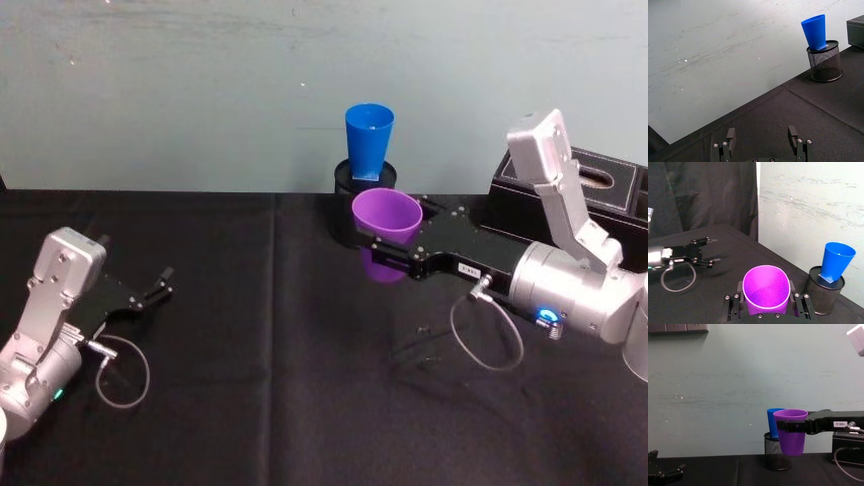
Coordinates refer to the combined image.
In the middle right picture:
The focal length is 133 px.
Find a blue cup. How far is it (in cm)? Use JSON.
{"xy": [835, 261], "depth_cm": 29.5}
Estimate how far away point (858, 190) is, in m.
0.51
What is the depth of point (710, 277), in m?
0.46
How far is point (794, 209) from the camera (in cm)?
77.5
